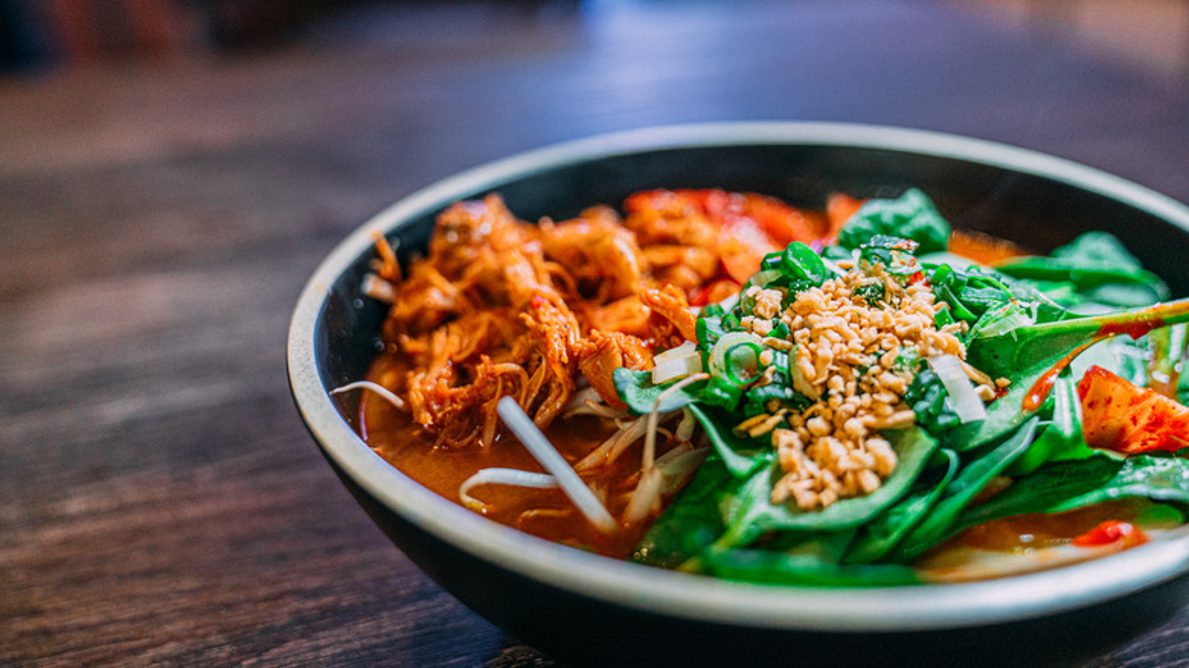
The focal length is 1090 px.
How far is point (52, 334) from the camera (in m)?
0.38
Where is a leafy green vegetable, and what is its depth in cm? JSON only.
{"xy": [836, 514], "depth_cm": 18.7}
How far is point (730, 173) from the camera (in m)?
0.34
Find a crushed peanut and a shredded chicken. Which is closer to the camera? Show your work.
Crushed peanut: at (849, 383), depth ≈ 20.4 cm
Shredded chicken: at (537, 308), depth ≈ 25.9 cm
Compare the depths: 20.4 < 25.9
Answer: crushed peanut
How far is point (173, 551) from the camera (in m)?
0.27
